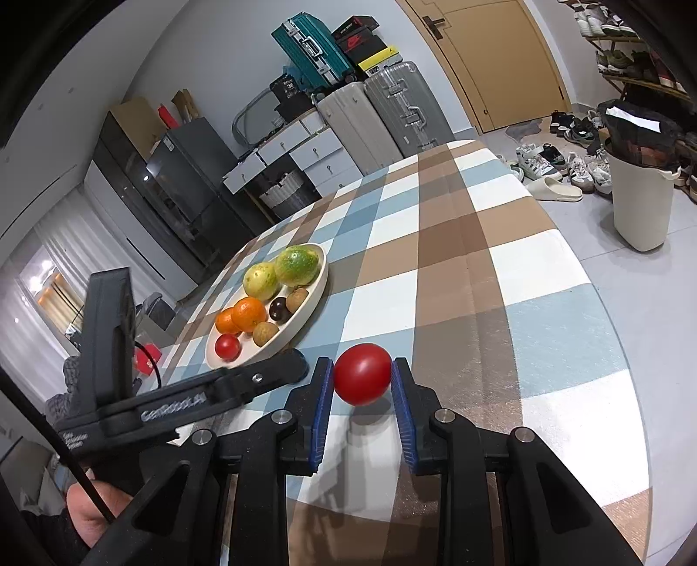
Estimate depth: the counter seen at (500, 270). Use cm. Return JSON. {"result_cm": 17.9}
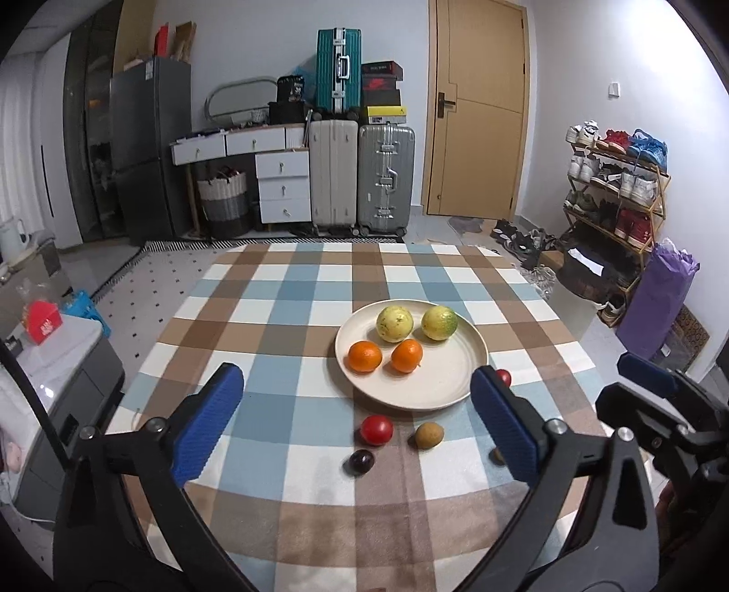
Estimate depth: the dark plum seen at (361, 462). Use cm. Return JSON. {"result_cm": 21.7}
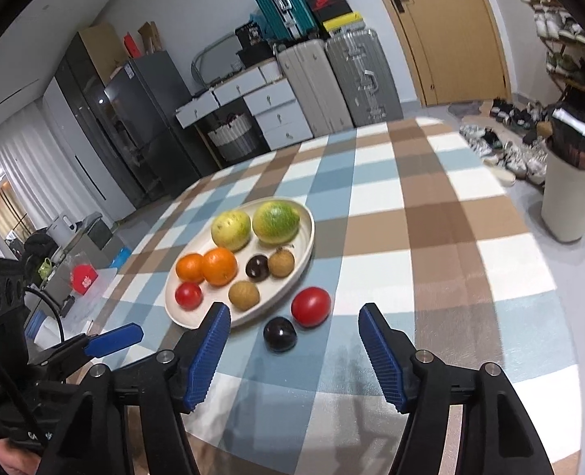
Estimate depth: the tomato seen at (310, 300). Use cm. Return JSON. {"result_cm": 18.4}
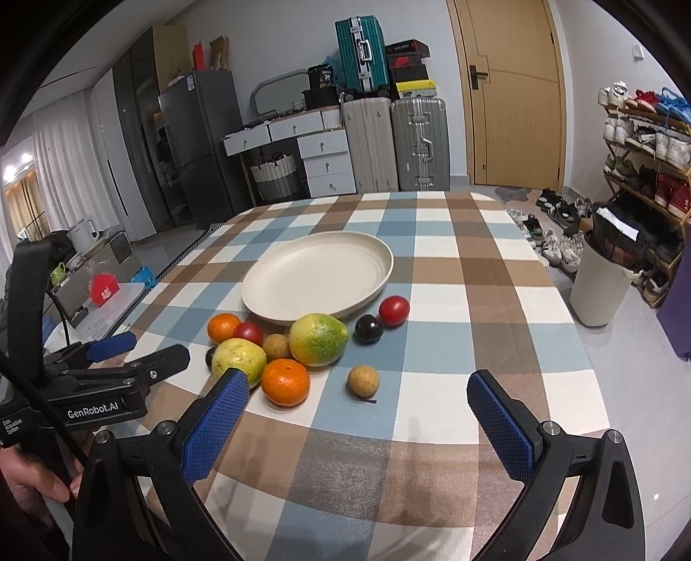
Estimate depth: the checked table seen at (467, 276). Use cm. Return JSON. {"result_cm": 31.8}
